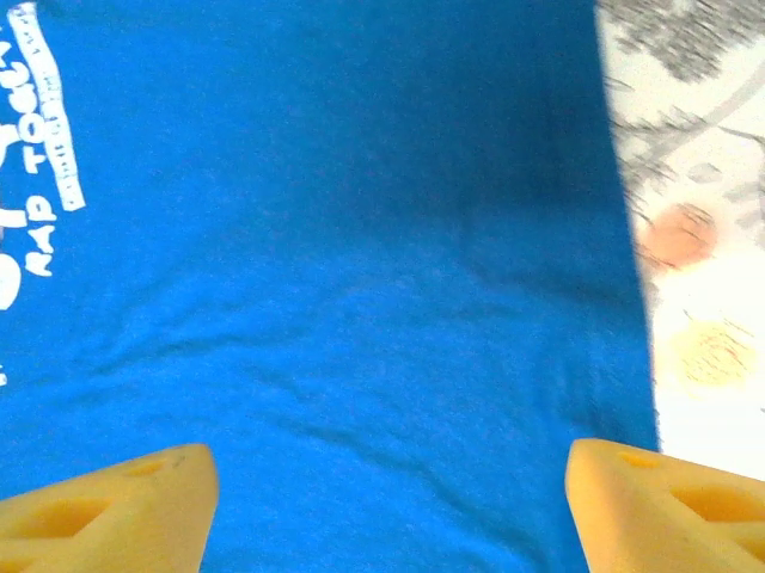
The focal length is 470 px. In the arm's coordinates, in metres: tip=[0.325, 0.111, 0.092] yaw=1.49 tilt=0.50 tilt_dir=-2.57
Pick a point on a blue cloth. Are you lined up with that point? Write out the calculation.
Blue cloth: at (359, 238)
Going straight down, the gripper lands at: (458, 374)
Offset right in the picture ~ -0.036 m
Offset up in the picture ~ 0.050 m
Picture right, in the arm's axes = (cos(yaw), sin(yaw)) = (cos(1.49), sin(1.49)) = (0.081, 0.997)
Picture up, in the arm's axes = (-sin(yaw), cos(yaw)) = (-0.997, 0.081)
Move = offset right * picture right + offset up * picture up = -0.036 * (0.081, 0.997) + 0.050 * (-0.997, 0.081) = (-0.053, -0.032) m
New position = tip + move = (0.325, 0.111) + (-0.053, -0.032) = (0.272, 0.079) m
Distance to move = sqrt((-0.053)**2 + (-0.032)**2) = 0.062 m
Lined up (within 0.02 m)? 0.062 >= 0.02, so no
